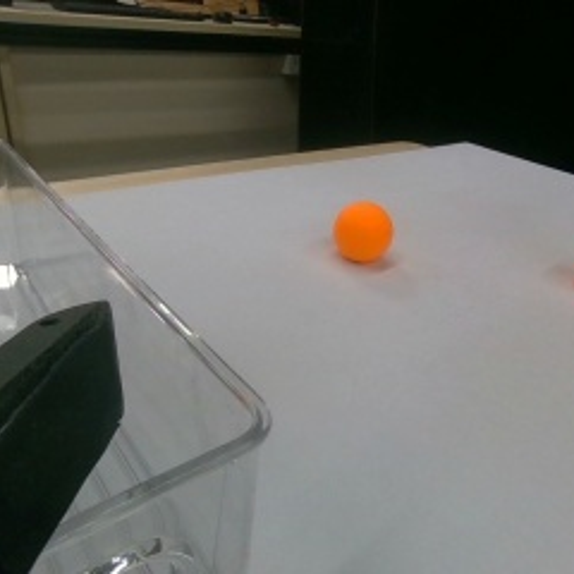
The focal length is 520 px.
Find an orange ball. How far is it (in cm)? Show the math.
Pixel: (364, 228)
Endpoints: (333, 231), (393, 231)
Apparent size = 393 - 333 = 60 px
Physical size ≈ 3.9 cm
Depth = focal length × physical size / apparent size = 520 × 3.9 / 60 = 33.8 cm
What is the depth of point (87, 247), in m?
0.177
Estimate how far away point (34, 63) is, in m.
1.336
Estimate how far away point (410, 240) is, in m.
0.392
